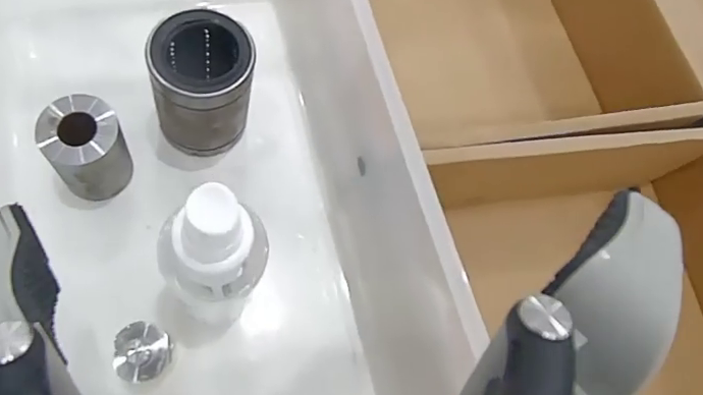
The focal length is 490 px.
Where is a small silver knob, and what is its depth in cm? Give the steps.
Location: (142, 352)
Opposite edges: (140, 382), (145, 322)
Size in the image = √((145 − 140)² + (382 − 322)²) = 60 px
Real size ≈ 2.4 cm
Depth = focal length × real size ÷ size in the image = 490 × 2.4 ÷ 60 = 19.6 cm
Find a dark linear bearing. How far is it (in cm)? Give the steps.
Location: (201, 83)
Opposite edges: (152, 91), (253, 74)
Size in the image = √((253 − 152)² + (91 − 74)²) = 102 px
Real size ≈ 4.7 cm
Depth = focal length × real size ÷ size in the image = 490 × 4.7 ÷ 102 = 22.6 cm
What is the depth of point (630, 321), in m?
0.083
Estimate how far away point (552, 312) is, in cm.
8.3
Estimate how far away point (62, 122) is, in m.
0.228
